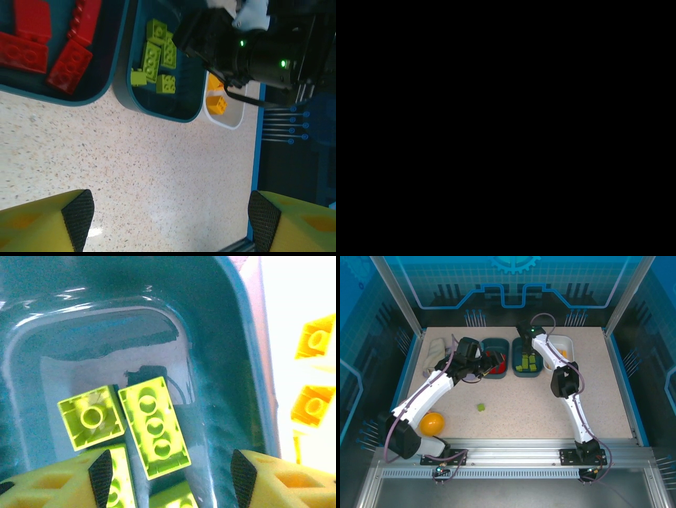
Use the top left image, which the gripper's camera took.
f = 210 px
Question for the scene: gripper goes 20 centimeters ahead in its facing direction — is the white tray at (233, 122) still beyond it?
Yes
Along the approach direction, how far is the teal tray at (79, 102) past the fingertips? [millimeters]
141 millimeters
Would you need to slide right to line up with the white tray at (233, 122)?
Yes
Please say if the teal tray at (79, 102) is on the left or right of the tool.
Left
